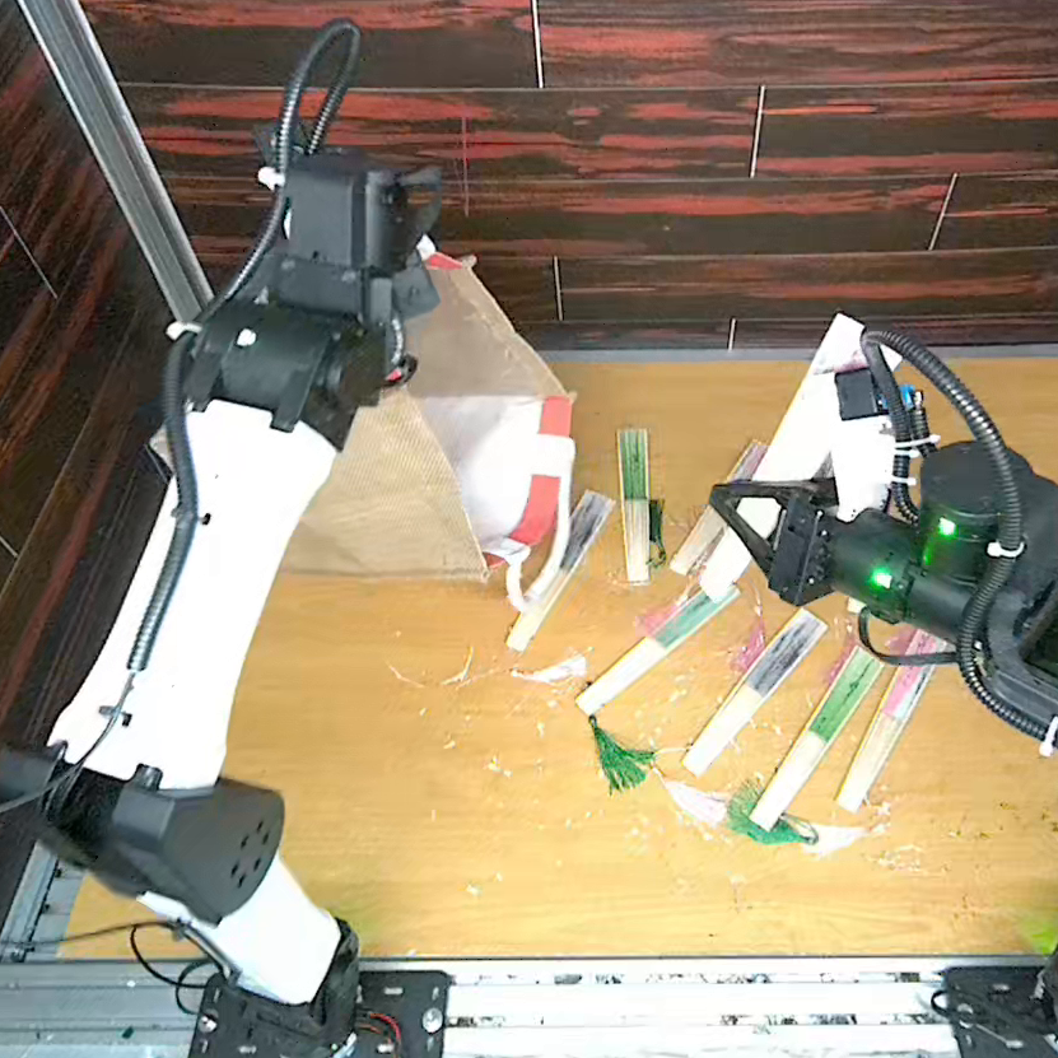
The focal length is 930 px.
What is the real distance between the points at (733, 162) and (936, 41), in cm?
22.8
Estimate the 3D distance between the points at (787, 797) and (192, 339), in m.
0.65
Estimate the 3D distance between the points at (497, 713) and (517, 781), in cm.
6.8
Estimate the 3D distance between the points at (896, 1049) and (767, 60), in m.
0.88
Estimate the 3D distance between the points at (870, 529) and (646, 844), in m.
0.43
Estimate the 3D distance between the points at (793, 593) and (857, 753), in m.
0.40
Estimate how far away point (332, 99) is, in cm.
56.7
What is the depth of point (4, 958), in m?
0.82
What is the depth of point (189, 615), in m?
0.43
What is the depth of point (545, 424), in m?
0.89
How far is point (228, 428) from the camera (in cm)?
46.3
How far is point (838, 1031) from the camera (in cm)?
75.8
